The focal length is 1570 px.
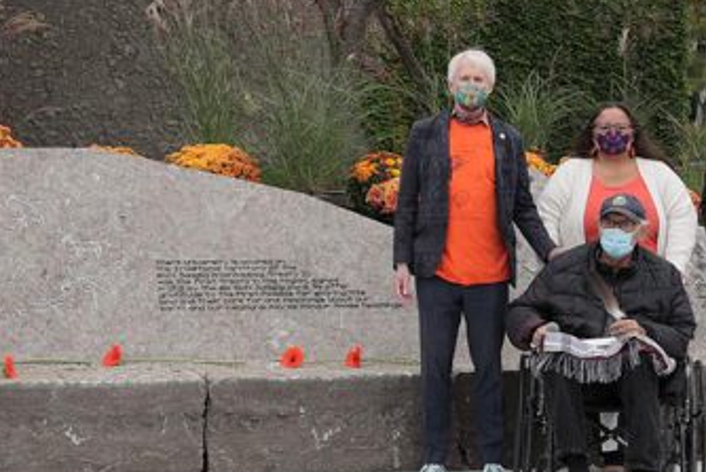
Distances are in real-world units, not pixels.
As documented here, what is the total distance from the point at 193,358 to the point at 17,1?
8.50 meters

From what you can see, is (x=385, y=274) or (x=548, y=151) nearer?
(x=385, y=274)

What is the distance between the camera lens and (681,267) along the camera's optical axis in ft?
20.4

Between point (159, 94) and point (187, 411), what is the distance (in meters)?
8.93

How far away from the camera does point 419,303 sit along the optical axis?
627cm

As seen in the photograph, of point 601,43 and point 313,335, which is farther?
point 601,43

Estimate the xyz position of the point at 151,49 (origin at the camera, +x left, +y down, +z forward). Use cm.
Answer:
(190, -175, 1470)

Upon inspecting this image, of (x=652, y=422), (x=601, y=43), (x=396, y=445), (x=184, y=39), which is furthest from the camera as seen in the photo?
(x=601, y=43)

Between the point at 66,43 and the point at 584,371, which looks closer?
the point at 584,371

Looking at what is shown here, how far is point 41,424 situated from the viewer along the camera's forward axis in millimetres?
6154

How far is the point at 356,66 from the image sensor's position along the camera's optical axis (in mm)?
10138

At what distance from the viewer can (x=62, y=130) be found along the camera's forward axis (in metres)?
14.8

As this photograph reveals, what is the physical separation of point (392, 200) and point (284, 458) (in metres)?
2.00

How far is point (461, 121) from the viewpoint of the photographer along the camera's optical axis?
6294 millimetres

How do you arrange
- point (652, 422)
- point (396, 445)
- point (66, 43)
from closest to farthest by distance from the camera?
point (652, 422) → point (396, 445) → point (66, 43)

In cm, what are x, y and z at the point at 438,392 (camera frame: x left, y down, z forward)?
(-34, 62, 633)

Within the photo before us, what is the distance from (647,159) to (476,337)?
0.99 metres

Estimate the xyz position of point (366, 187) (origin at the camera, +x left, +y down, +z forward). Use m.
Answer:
(-0.07, -0.26, 8.36)

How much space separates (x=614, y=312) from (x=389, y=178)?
2713 mm

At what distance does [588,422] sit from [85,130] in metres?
9.77

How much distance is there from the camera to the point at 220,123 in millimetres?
8874

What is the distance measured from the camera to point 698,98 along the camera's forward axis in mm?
11923

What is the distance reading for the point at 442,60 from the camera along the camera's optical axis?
11.1 metres
